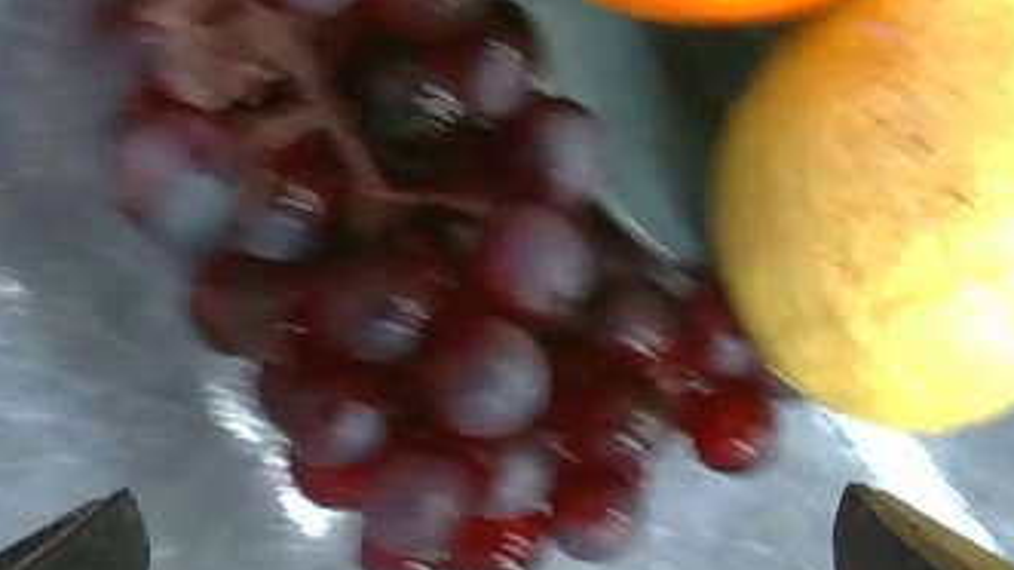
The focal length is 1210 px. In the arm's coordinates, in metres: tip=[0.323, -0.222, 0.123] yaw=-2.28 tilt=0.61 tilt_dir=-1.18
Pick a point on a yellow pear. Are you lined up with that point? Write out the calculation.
Yellow pear: at (935, 167)
Going straight down, the gripper lands at: (392, 375)
Error right in the picture ~ 0.085 m
Error up in the picture ~ 0.032 m
Picture right, in the arm's axes = (cos(yaw), sin(yaw)) = (cos(-2.28), sin(-2.28)) = (-0.651, -0.759)
Picture up, in the arm's axes = (-sin(yaw), cos(yaw)) = (0.759, -0.651)
Move = error right * picture right + error up * picture up = 0.085 * (-0.651, -0.759) + 0.032 * (0.759, -0.651) = (-0.031, -0.085) m
Goal = tip + move = (0.323, -0.222) + (-0.031, -0.085) = (0.292, -0.307) m
Length of the move = sqrt((-0.031)**2 + (-0.085)**2) = 0.090 m
Lined up (within 0.02 m)? 0.090 >= 0.02, so no
